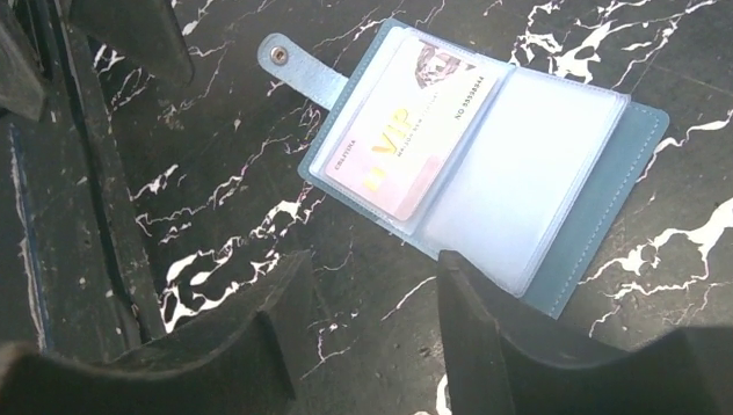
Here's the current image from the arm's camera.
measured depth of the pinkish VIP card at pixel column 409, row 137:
25.5 cm
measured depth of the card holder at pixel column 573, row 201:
20.4 cm
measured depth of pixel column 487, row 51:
26.2 cm
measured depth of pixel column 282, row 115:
31.0 cm
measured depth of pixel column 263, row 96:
32.0 cm
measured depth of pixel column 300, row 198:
29.1 cm
